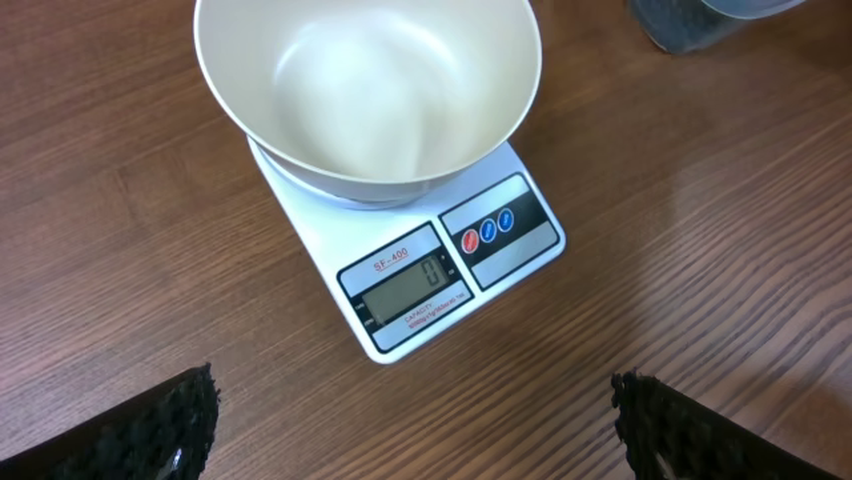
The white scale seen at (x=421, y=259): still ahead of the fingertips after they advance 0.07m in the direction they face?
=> Yes.
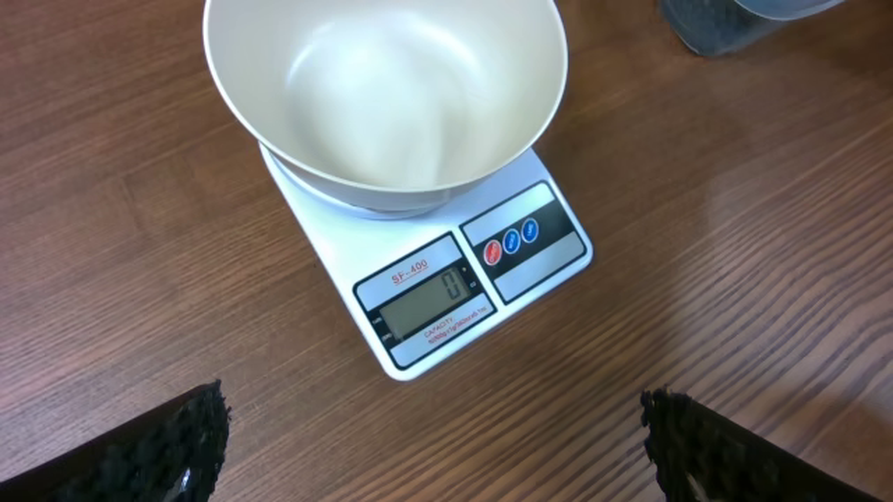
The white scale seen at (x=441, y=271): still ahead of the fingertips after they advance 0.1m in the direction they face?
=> Yes.
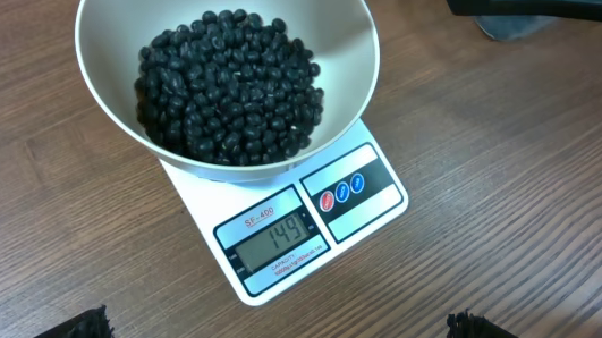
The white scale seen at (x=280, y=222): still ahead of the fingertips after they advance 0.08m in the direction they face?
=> Yes.
